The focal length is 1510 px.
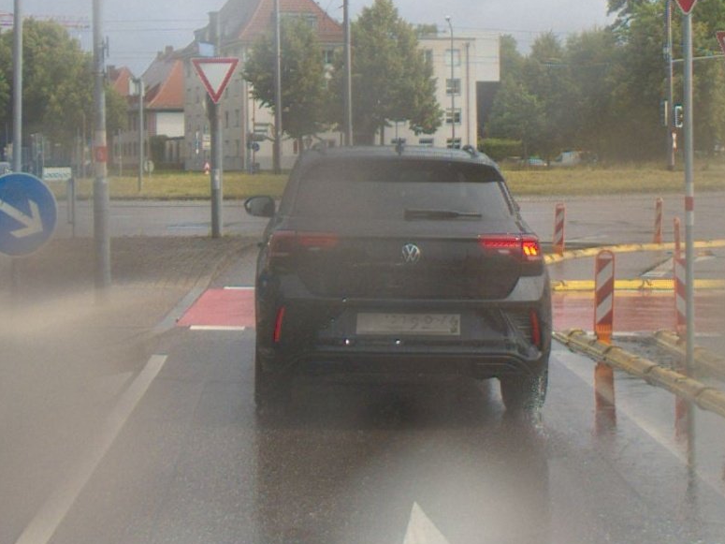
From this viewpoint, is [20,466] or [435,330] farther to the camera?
[435,330]

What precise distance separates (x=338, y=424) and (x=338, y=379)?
0.23 metres

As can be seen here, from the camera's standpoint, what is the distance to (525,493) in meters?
8.44

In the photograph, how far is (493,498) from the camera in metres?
8.45

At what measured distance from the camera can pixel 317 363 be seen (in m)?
8.40

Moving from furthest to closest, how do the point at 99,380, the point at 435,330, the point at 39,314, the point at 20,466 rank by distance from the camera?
1. the point at 39,314
2. the point at 99,380
3. the point at 435,330
4. the point at 20,466

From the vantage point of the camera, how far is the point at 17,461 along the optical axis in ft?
24.7

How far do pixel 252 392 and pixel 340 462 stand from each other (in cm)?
63

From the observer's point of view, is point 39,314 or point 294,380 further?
point 39,314

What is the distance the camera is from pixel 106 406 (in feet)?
29.6

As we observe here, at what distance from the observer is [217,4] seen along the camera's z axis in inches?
596

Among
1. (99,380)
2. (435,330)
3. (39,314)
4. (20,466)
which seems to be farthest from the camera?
(39,314)

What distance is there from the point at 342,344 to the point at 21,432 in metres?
1.81

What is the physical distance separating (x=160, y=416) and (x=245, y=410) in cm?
48

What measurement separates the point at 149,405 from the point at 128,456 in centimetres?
143

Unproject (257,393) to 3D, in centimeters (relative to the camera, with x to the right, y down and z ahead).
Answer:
(-58, 64, 844)

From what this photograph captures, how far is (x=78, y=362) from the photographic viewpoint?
10675 millimetres

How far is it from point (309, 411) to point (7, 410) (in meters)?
1.87

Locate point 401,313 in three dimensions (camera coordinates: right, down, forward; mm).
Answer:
(217, 213, 8397)

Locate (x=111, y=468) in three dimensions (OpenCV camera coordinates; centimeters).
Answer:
(-121, 90, 733)

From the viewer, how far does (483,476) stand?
8.39 m

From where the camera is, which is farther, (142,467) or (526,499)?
(526,499)

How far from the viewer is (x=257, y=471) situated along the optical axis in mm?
8334
